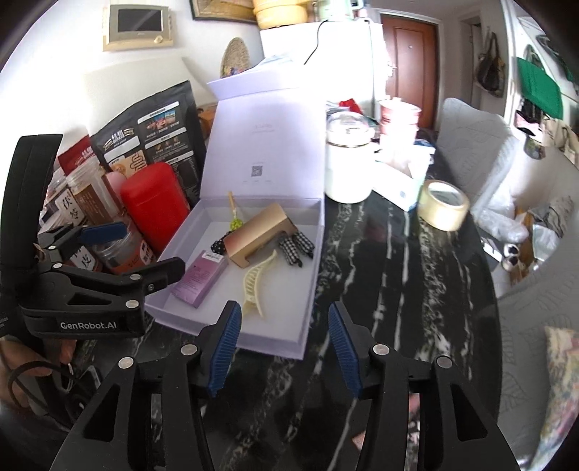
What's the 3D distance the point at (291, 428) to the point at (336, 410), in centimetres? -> approx 5.1 centimetres
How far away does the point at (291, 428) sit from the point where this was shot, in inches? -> Close to 6.9 inches.
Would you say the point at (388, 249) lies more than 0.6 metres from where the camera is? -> No
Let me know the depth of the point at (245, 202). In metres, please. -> Depth: 0.368 metres.
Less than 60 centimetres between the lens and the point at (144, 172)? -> Yes
